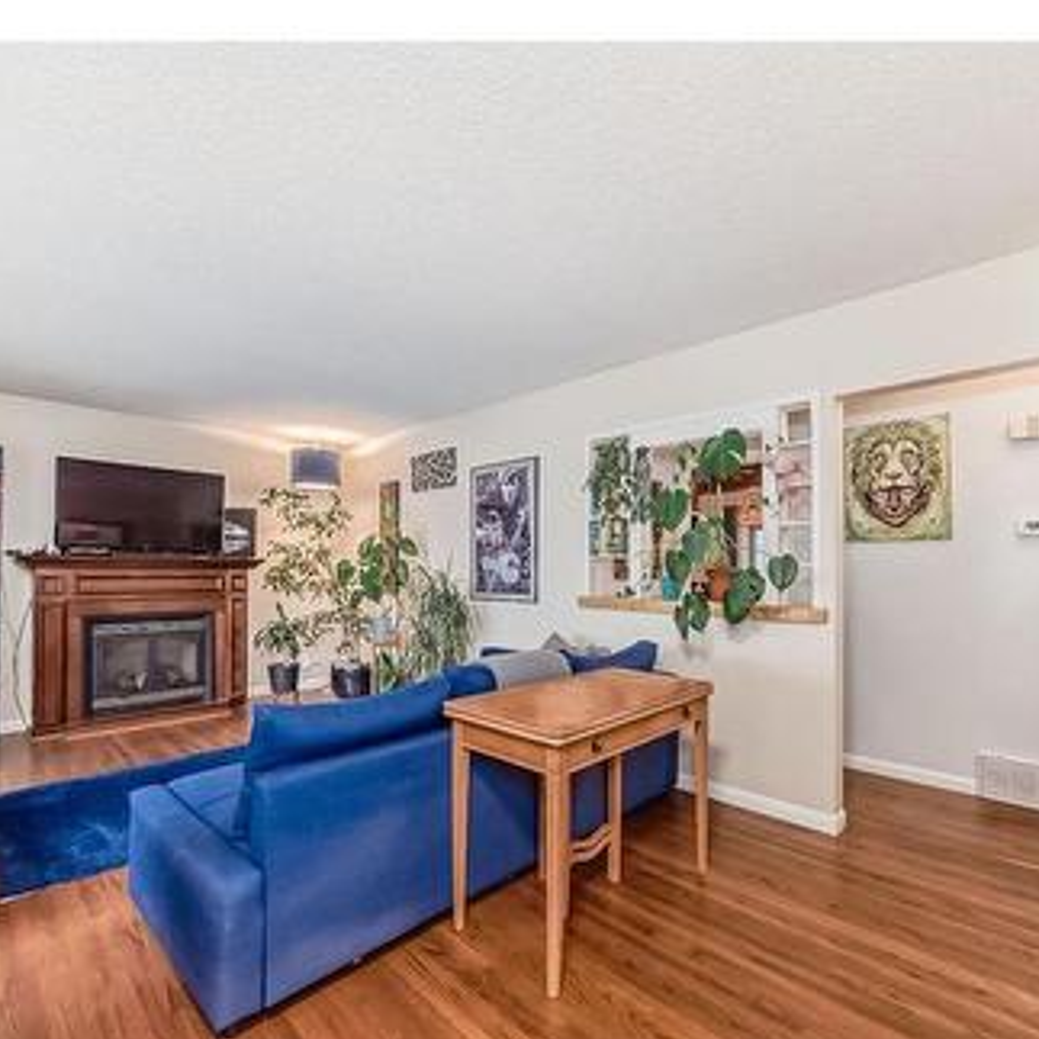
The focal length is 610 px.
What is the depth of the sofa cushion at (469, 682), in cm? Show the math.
Opposite edges: (446, 682), (494, 674)
Physical span ≈ 17.2 cm
Apparent span = √((494 - 446)² + (682 - 674)²) = 49 px
Depth = focal length × physical span / apparent span = 610 × 17.2 / 49 = 214.1 cm
